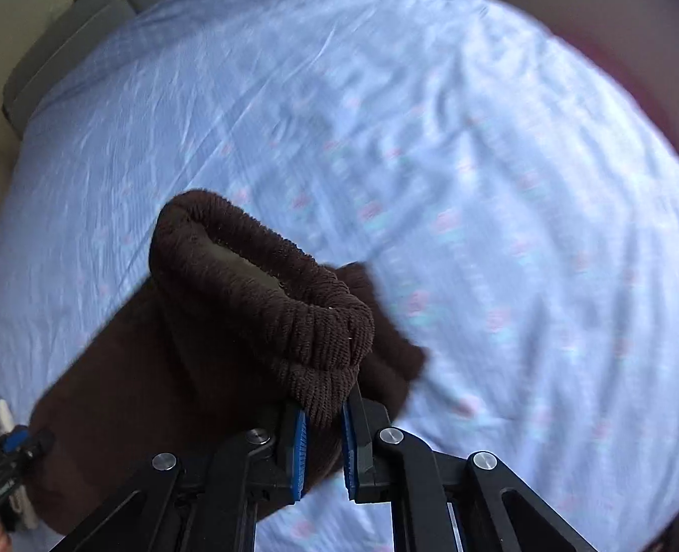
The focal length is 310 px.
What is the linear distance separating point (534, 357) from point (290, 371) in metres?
0.213

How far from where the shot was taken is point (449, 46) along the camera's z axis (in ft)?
1.144

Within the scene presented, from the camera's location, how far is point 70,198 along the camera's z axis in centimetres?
40.3

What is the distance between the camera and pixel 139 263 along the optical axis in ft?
1.013

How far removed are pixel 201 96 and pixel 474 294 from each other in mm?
491

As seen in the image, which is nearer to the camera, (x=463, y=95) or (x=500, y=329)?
(x=500, y=329)

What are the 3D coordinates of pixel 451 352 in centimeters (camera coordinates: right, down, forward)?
(8.8, 5.8, 22.2)

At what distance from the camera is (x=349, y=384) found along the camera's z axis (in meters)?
0.091

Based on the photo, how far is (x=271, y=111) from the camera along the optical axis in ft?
1.150

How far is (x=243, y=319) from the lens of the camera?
87 mm

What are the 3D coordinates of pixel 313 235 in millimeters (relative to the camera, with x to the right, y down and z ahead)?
(-24, -37, 277)

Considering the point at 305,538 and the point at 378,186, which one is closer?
the point at 305,538

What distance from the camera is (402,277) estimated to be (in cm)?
24.9

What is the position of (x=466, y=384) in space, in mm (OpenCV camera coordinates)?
(100, 82, 211)

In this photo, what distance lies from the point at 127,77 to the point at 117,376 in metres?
0.860

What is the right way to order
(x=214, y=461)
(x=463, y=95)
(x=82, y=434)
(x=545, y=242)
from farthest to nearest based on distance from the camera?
(x=463, y=95), (x=545, y=242), (x=82, y=434), (x=214, y=461)

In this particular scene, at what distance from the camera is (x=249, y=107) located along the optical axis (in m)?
0.364

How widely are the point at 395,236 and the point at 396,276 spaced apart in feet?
0.122

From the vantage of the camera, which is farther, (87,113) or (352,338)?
(87,113)

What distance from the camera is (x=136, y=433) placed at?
15.8cm

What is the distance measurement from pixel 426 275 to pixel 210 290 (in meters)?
0.193

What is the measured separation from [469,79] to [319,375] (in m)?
0.410

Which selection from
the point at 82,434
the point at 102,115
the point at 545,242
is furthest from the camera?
the point at 102,115
